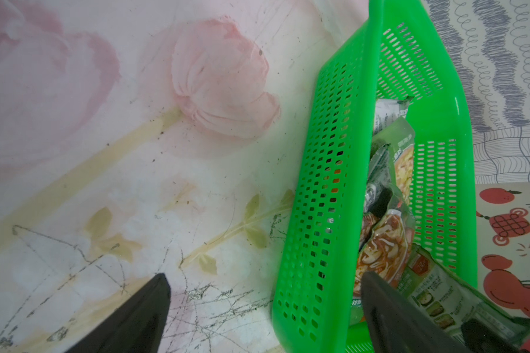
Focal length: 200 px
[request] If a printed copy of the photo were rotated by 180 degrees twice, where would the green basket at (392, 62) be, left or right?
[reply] right
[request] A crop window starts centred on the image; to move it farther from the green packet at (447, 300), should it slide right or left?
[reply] left
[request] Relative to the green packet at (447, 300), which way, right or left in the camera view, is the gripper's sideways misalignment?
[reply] left
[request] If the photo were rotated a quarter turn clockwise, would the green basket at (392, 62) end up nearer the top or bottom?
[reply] bottom
